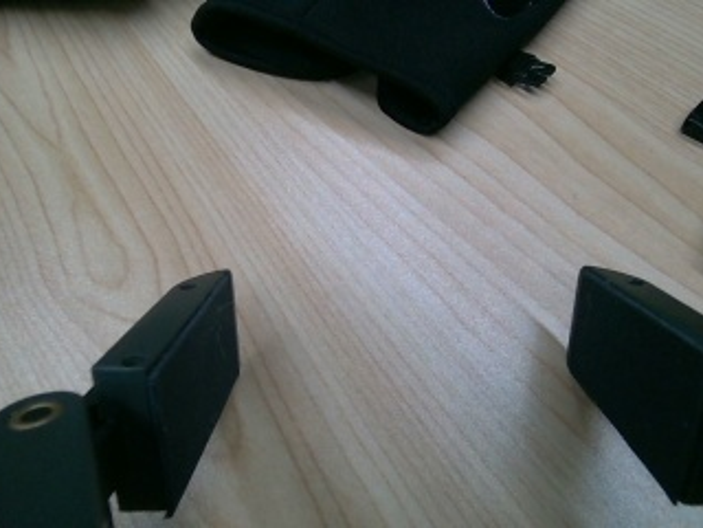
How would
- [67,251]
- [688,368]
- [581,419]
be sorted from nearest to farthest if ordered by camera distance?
1. [688,368]
2. [581,419]
3. [67,251]

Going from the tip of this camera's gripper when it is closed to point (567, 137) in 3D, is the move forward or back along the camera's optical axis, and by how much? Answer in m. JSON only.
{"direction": "forward", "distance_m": 0.024}

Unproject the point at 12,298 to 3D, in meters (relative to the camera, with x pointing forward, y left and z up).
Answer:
(0.115, 0.081, -0.008)

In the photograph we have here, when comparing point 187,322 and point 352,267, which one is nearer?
point 187,322

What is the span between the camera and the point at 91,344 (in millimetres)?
108

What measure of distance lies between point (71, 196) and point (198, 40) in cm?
6.4

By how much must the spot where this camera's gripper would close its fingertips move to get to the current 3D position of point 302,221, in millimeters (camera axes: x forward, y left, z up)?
(12, 24, 18)

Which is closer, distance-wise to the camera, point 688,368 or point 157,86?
point 688,368

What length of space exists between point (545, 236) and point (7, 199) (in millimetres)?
142

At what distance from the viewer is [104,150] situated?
0.451ft

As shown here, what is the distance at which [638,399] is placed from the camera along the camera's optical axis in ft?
0.22

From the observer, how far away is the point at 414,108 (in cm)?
13.8

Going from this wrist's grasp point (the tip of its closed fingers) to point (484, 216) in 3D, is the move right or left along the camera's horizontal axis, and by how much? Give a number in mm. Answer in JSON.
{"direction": "right", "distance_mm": 23}

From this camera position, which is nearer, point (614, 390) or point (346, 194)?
point (614, 390)

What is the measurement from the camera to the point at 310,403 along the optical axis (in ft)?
0.33

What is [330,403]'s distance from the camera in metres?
0.10

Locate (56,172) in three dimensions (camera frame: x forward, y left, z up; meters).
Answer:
(0.134, 0.082, 0.025)

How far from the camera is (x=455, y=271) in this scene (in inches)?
4.55

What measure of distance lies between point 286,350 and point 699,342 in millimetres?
76

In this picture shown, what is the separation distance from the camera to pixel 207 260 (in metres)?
0.12

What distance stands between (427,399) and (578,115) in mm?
98

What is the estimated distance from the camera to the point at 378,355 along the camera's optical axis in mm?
106

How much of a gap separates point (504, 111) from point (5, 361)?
144 mm

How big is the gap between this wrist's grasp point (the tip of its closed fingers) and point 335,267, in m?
0.02

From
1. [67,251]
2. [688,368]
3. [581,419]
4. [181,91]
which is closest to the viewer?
[688,368]

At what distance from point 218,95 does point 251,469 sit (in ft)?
0.36

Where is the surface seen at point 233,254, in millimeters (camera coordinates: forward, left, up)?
(119, 29, 2)
